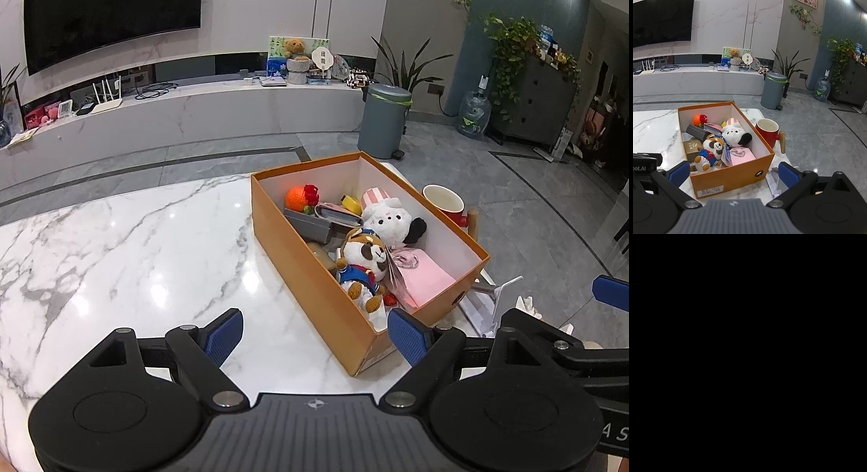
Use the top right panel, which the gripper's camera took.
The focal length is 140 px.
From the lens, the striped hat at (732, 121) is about 19.4in away.
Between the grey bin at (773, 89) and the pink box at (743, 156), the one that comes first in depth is the pink box.
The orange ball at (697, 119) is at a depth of 19.7in.
